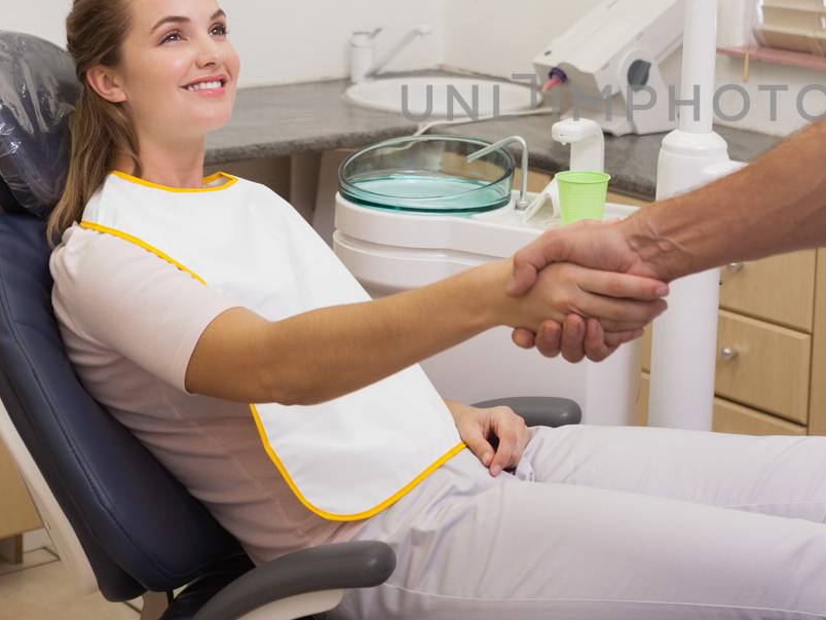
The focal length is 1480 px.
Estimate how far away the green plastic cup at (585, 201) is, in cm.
225.8
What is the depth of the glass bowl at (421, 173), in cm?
243.6
